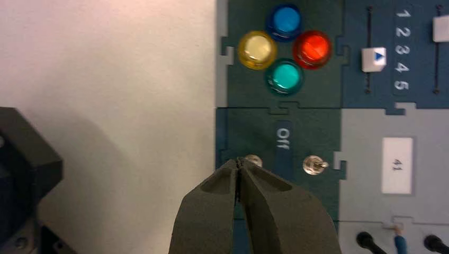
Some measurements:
- How wide should I open the fingers to get around the white label at column 396, row 145?
- Probably around 25 millimetres.
- The white label at column 396, row 145 length?
- It comes to about 49 millimetres.
- What's the depth to the white label at column 396, row 145?
- I'd say 194 millimetres.
